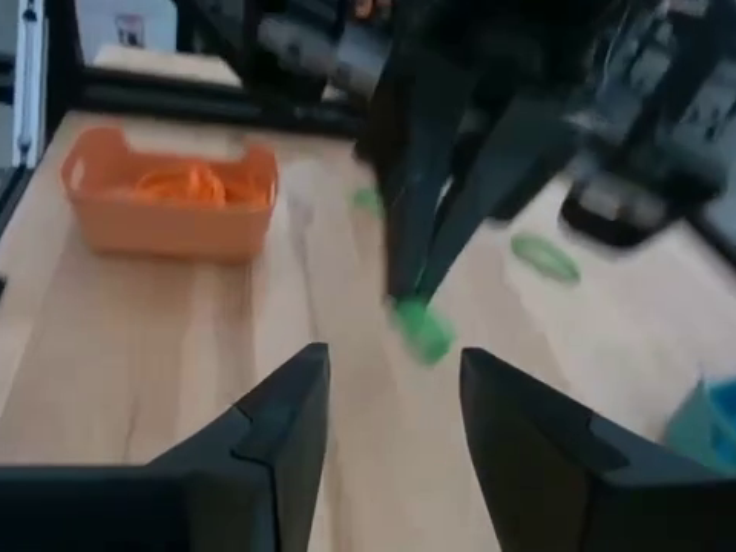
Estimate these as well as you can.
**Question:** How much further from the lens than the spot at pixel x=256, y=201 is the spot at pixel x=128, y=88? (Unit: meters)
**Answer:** about 0.117 m

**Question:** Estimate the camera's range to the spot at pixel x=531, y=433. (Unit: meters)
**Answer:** about 0.073 m

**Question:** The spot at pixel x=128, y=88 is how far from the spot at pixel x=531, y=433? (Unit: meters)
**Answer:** about 0.582 m

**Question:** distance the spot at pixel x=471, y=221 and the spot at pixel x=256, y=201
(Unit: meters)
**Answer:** about 0.282 m

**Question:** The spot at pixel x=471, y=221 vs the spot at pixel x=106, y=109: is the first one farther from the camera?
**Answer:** nope

